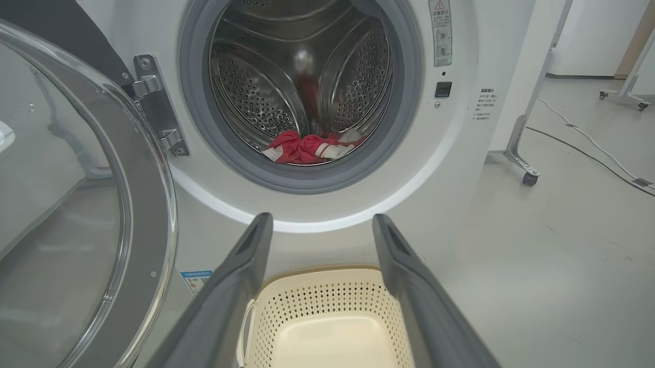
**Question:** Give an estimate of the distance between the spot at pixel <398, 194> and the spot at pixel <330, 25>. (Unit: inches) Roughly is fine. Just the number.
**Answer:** 17

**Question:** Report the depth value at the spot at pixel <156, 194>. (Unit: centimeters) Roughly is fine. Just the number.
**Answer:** 23

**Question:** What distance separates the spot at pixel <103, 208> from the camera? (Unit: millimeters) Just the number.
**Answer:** 231

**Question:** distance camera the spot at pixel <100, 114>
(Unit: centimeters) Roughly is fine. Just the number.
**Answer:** 20

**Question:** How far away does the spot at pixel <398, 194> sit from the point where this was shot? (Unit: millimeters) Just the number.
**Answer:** 434

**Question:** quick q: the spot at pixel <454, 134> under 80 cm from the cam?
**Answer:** Yes

